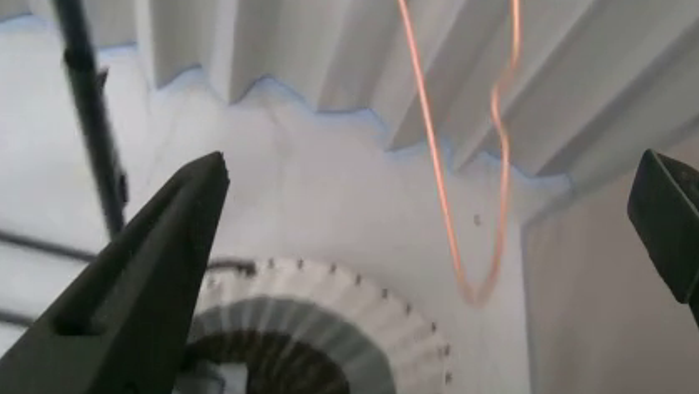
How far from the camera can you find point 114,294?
14.2 centimetres

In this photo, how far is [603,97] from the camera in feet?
3.88

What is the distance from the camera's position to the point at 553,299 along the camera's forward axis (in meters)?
1.25

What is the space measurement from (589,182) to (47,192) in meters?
1.34

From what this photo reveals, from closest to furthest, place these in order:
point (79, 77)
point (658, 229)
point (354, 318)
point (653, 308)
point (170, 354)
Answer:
1. point (170, 354)
2. point (658, 229)
3. point (79, 77)
4. point (354, 318)
5. point (653, 308)

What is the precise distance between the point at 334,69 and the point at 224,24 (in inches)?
10.18

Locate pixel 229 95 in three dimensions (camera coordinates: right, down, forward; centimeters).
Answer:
(-28.9, -24.8, 132.5)

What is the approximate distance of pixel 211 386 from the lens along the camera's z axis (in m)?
1.01

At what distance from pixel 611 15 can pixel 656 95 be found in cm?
30.4

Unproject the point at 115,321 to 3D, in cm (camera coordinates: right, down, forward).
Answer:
(-5.5, 2.9, 13.2)

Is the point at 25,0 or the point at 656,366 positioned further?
the point at 25,0

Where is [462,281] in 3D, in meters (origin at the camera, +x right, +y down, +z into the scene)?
(0.280, 0.205, 1.299)

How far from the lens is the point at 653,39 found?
40.12 inches

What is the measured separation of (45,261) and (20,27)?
0.60m

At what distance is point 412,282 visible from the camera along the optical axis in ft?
4.20

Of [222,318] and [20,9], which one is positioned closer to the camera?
[222,318]

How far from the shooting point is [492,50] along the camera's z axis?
3.679 ft

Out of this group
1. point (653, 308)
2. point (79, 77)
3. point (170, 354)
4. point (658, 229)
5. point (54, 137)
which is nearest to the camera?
point (170, 354)

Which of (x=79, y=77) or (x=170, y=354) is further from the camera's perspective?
(x=79, y=77)

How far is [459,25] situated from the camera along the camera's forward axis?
104.2 cm

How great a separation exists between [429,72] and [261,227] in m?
0.52

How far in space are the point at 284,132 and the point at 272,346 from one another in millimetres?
576

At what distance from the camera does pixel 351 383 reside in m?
0.96
